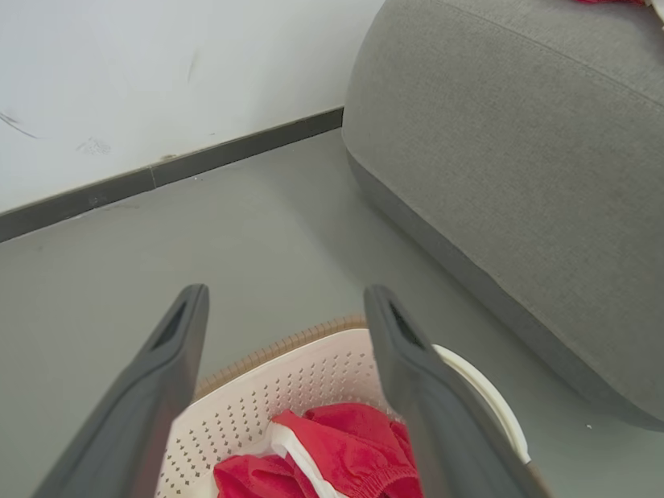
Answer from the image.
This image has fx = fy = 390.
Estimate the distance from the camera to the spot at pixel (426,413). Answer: 0.068 m.
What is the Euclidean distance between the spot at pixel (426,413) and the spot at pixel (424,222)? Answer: 0.494 m.
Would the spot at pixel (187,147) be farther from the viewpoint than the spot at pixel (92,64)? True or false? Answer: True.
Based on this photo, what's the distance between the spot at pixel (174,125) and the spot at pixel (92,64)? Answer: 0.152 m.
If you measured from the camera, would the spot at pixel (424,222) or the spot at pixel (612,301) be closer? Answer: The spot at pixel (612,301).
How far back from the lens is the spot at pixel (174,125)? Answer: 0.639 m.
